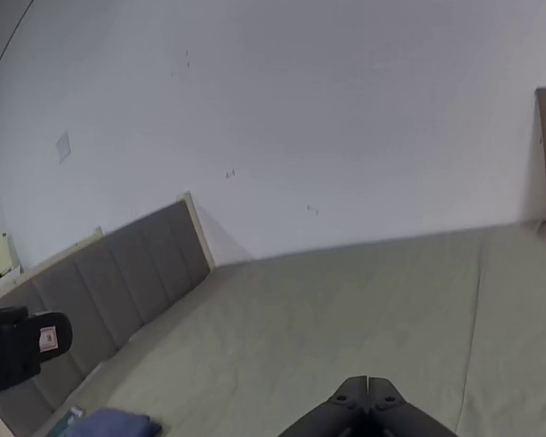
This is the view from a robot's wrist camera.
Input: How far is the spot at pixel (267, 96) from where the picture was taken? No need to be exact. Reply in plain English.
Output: Relative to the camera, the spot at pixel (267, 96) sits at a depth of 116 centimetres.
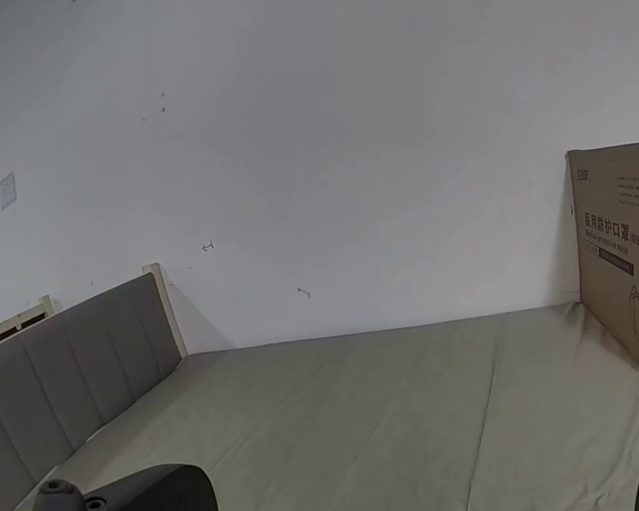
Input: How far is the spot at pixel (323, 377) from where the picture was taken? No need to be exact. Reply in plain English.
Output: Relative to the camera, the spot at pixel (323, 377) sits at a depth of 97 centimetres.
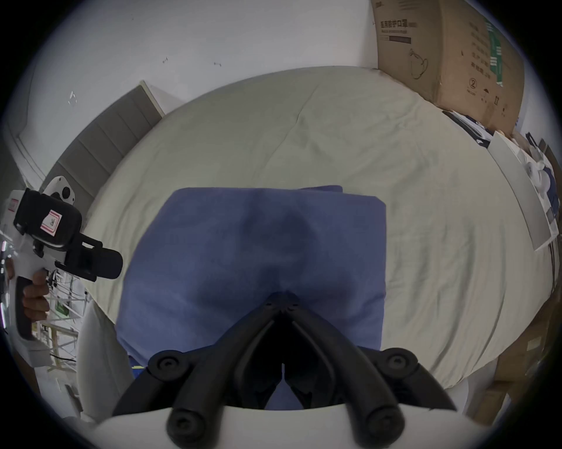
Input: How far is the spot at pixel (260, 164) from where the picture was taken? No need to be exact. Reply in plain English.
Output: Relative to the camera, the spot at pixel (260, 164) sits at a depth of 22 centimetres.
